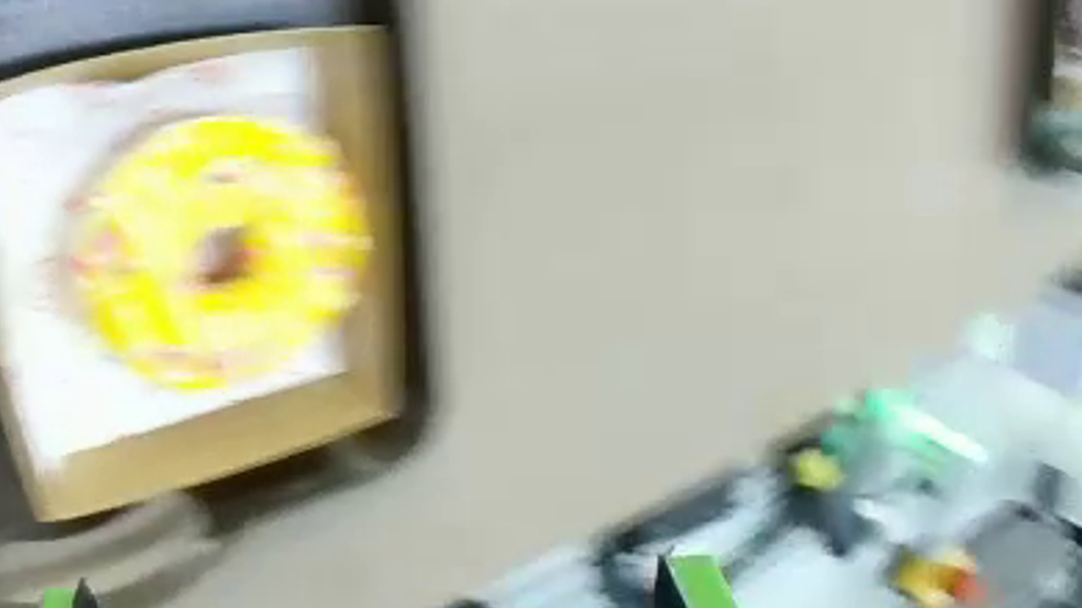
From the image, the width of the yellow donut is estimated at 9.9 centimeters.
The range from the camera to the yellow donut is 32.5 centimeters.
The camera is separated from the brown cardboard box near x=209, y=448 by 35.3 centimeters.
